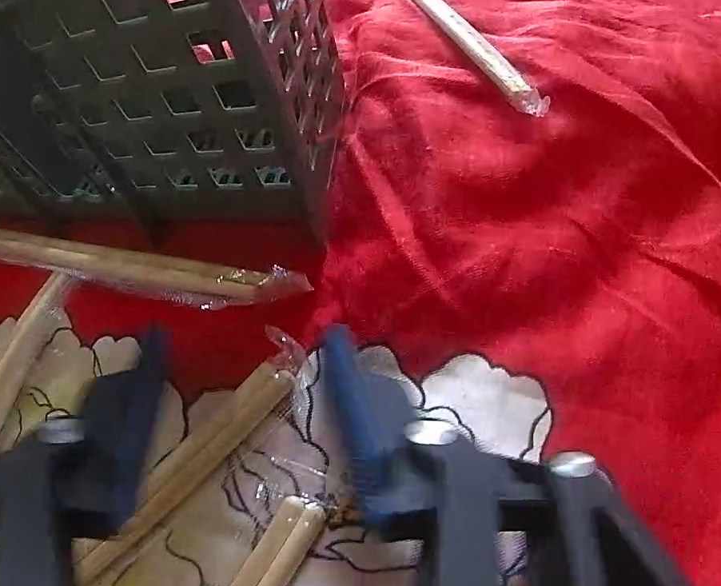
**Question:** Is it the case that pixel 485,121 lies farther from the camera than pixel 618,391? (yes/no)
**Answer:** Yes

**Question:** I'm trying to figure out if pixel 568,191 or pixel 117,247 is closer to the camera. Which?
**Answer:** pixel 568,191

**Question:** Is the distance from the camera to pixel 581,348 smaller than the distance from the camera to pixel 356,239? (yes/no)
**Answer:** Yes

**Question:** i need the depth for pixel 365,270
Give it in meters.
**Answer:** 0.134

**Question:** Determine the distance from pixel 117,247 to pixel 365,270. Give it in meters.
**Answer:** 0.086

